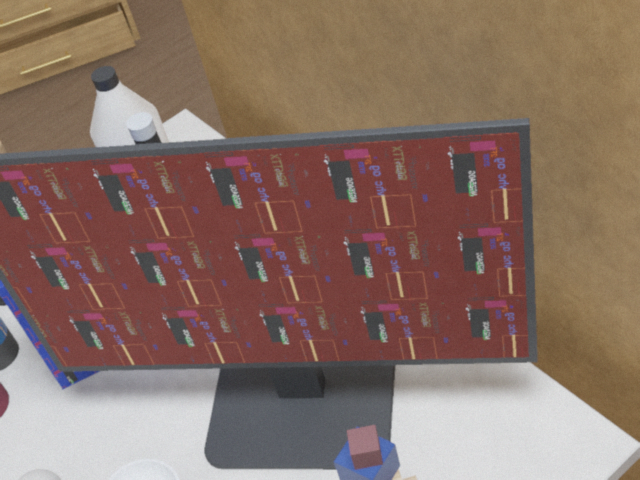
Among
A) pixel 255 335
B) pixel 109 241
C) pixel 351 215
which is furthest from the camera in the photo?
pixel 255 335

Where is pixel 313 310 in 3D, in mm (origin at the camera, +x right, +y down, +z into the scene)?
(-7, 74, 1039)

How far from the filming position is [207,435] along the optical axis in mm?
1177

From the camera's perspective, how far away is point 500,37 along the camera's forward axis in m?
0.950

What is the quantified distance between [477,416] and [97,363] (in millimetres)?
444

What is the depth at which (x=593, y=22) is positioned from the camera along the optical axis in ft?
2.747

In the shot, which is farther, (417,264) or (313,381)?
(313,381)

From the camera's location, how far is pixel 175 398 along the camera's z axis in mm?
1233

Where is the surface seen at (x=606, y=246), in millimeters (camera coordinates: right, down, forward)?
(294, 7, 1018)

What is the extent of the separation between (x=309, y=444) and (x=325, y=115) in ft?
1.512

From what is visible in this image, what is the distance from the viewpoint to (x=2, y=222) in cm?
98.3

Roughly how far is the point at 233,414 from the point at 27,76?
83.34 inches

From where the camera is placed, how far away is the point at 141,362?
1146 mm

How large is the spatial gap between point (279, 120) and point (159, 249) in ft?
1.811

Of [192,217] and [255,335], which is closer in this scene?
[192,217]

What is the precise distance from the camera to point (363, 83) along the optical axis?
1.220 meters

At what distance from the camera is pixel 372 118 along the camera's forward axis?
49.48 inches
